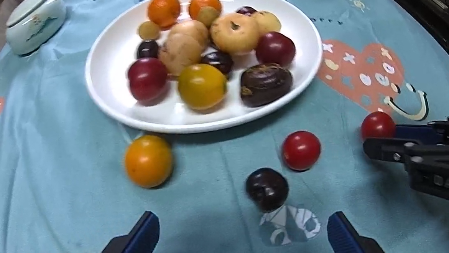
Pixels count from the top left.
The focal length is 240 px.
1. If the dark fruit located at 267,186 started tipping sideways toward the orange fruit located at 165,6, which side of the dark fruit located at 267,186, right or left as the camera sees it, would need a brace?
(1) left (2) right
1
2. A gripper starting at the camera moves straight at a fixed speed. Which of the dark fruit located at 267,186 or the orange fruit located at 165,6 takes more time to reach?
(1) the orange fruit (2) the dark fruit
1
